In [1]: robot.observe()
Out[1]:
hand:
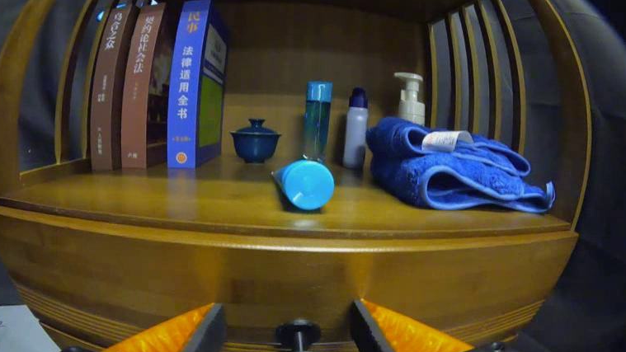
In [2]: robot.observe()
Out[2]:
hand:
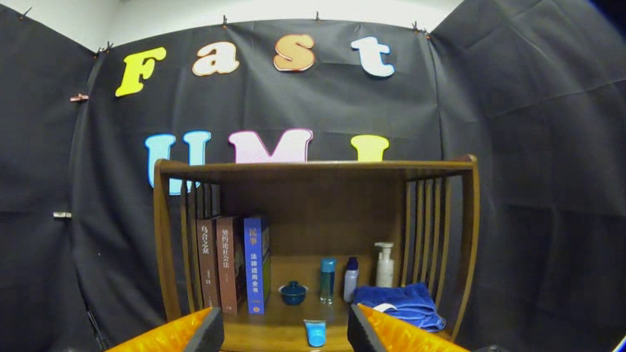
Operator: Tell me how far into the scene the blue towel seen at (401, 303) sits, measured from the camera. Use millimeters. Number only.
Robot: 473
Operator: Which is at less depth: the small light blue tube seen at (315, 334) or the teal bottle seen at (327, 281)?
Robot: small light blue tube
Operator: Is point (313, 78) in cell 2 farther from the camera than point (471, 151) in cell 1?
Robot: yes
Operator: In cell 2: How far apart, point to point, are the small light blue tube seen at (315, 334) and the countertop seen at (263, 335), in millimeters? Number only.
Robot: 109
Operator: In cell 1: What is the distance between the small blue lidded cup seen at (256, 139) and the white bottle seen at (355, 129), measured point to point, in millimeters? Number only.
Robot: 151
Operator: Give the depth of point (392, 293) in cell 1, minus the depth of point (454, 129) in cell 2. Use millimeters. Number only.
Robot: -1041
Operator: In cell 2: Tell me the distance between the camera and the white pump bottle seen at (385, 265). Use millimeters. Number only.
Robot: 653
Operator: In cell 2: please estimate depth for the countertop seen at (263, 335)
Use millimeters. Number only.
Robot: 448
